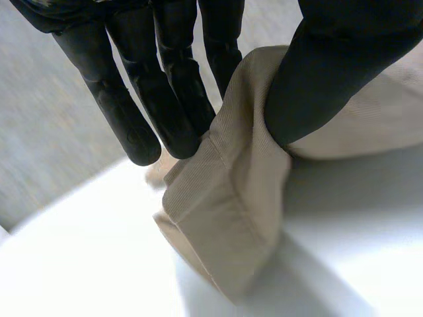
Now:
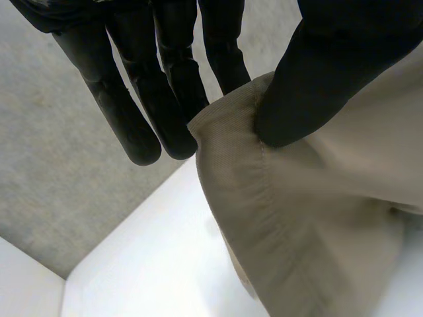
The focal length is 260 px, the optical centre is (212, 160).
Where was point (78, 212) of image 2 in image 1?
[38, 156]
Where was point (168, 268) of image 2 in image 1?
[117, 248]
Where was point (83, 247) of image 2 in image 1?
[39, 199]
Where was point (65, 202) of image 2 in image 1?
[23, 139]
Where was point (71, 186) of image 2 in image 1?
[33, 121]
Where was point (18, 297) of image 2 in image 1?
out of view
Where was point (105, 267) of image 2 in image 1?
[52, 228]
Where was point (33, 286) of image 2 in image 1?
out of view
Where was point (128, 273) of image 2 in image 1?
[71, 242]
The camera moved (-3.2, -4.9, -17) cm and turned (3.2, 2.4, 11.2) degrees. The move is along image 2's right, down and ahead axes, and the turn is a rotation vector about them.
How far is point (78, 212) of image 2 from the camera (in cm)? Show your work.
Match in image 1: (38, 156)
Lens distortion: small
Corrected for the turn = (38, 156) rotated by (-3.2, -2.4, -11.2) degrees = (25, 207)
Shift in x = 25 − 78 = -53 px
Pixels from centre = 25 − 212 = -187 px
Depth = (focal length × move right − pixels from centre × move ahead) ÷ shift = (260 × (-3.2) − (-187) × (-17)) ÷ (-53) = (-832 − 3179) ÷ (-53) = -4011 ÷ (-53) = 75.7 cm
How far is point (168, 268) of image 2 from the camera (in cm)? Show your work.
Match in image 1: (117, 248)
Lens distortion: small
Corrected for the turn = (117, 248) rotated by (-3.2, -2.4, -11.2) degrees = (123, 285)
Shift in x = 123 − 168 = -45 px
Pixels from centre = 123 − 212 = -89 px
Depth = (focal length × move right − pixels from centre × move ahead) ÷ shift = (260 × (-3.2) − (-89) × (-17)) ÷ (-45) = (-832 − 1513) ÷ (-45) = -2345 ÷ (-45) = 52.1 cm
